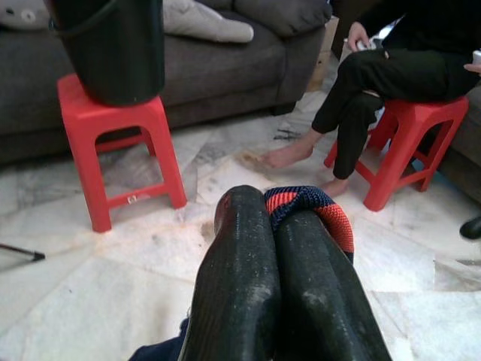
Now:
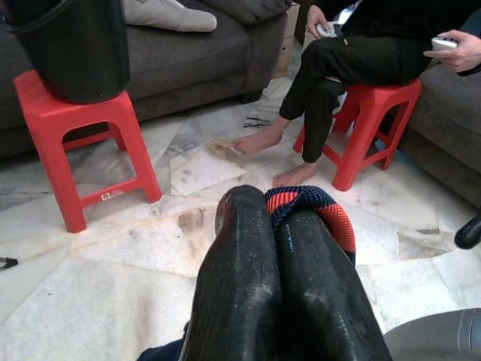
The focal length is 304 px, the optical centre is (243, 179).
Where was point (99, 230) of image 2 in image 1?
[123, 232]
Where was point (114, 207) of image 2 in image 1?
[140, 210]
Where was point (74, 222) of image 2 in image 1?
[100, 222]
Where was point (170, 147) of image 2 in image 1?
[199, 155]
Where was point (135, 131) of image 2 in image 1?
[165, 136]
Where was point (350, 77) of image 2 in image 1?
[389, 92]
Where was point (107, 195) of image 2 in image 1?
[133, 198]
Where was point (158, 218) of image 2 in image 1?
[181, 225]
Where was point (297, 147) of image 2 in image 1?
[328, 162]
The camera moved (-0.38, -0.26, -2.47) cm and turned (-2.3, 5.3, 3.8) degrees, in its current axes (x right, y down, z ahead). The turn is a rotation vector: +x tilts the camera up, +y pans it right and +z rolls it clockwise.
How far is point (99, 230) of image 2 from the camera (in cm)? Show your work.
Match in image 1: (123, 232)
Lens distortion: small
Corrected for the turn = (123, 232) rotated by (2.3, -5.3, -3.8) degrees = (94, 230)
Parallax in x = 94 − 99 = -5 px, too small to triangulate
Depth ≈ 101.8 cm
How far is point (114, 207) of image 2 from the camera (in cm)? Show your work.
Match in image 1: (140, 210)
Lens distortion: small
Corrected for the turn = (140, 210) rotated by (2.3, -5.3, -3.8) degrees = (110, 207)
Parallax in x = 110 − 114 = -4 px, too small to triangulate
Depth ≈ 109.2 cm
